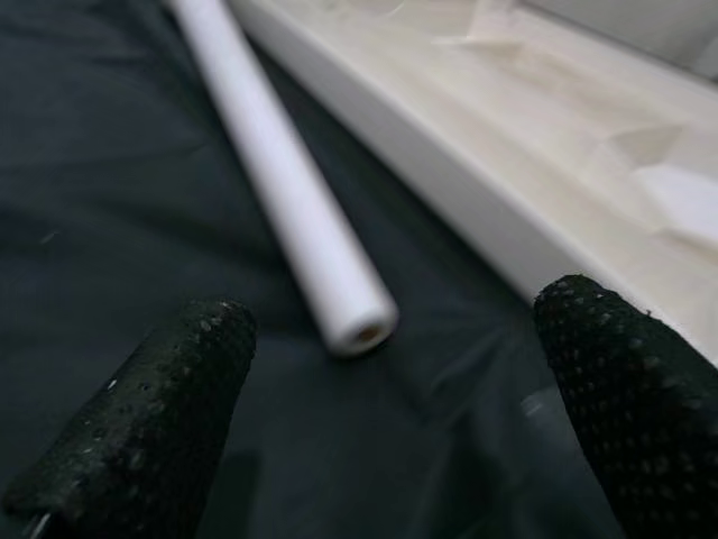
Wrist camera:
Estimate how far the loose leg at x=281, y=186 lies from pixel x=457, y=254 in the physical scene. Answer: approx. 3.4in
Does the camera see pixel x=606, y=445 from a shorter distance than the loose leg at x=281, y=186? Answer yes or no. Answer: yes
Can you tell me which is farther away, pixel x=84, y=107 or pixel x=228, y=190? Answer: pixel x=84, y=107
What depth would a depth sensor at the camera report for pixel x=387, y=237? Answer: approx. 8.6in
